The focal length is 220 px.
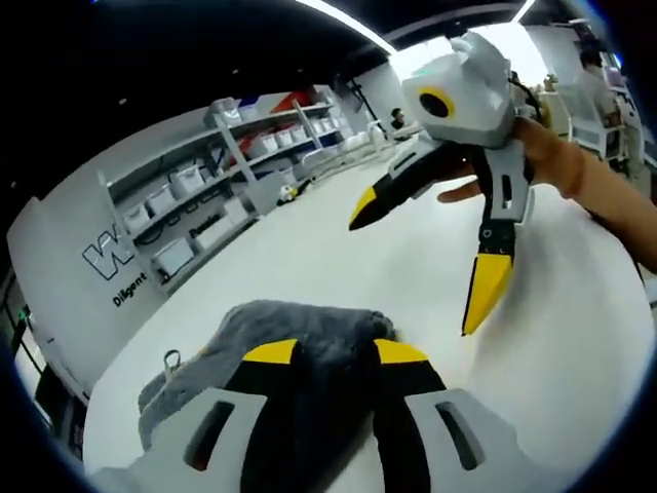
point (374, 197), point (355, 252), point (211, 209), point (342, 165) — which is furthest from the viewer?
point (211, 209)

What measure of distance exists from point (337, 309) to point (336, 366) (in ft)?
0.147

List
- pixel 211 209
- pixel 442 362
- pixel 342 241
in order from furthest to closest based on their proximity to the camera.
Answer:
pixel 211 209 > pixel 342 241 > pixel 442 362

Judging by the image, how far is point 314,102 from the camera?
13.906 feet

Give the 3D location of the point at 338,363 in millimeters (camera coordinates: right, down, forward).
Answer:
(3, 61, 103)

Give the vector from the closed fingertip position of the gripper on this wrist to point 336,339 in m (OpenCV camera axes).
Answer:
(0.004, 0.003, -0.007)

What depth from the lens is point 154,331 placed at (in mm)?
462

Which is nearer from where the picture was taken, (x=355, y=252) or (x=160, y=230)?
(x=355, y=252)

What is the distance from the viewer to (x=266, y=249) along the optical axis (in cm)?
55.5

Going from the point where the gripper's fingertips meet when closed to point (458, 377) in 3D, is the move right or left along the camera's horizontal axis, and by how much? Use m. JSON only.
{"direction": "right", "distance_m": 0.079}

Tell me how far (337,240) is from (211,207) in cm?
269.8

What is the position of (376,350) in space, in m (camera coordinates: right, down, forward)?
(0.023, 0.055, 0.104)

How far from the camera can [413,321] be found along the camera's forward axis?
0.518ft

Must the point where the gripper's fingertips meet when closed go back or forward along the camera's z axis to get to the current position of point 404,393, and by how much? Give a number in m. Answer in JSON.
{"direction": "back", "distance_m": 0.067}

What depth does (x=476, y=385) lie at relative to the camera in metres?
0.087

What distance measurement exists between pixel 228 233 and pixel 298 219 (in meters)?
1.783

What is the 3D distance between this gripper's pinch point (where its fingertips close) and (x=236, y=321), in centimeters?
10.6

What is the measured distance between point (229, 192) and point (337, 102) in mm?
3790

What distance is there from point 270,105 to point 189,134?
188.9 centimetres

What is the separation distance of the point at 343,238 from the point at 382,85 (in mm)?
6177

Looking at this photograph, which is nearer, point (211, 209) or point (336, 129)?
point (211, 209)

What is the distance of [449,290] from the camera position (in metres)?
0.164

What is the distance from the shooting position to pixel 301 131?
3.141 meters

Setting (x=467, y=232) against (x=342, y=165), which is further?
(x=342, y=165)

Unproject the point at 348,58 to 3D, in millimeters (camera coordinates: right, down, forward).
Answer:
(357, -4383, 3680)

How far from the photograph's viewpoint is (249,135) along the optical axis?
118.14 inches

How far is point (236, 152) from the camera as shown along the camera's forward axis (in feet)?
7.065
